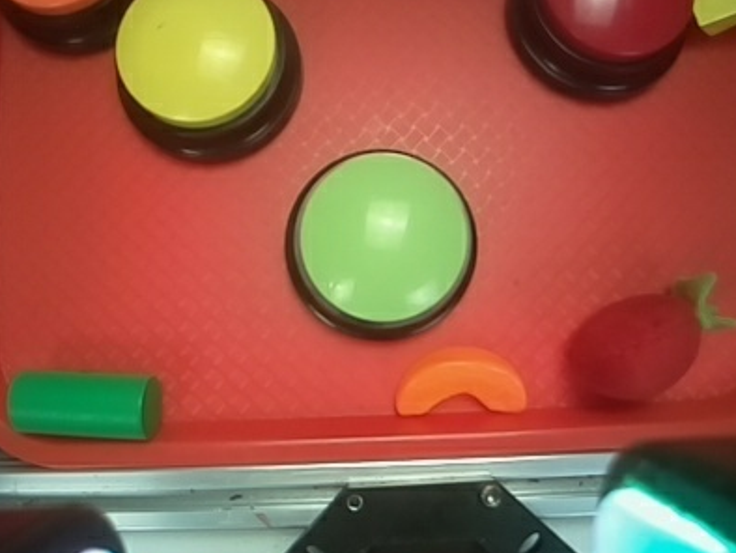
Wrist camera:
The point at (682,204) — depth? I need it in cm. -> 29.7 cm
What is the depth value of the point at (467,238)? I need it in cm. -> 26.4 cm
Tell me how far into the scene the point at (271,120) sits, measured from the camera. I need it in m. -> 0.282 m
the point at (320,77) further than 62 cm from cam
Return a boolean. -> false
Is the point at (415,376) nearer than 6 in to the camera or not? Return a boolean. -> false
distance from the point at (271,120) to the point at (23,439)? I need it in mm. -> 182 mm
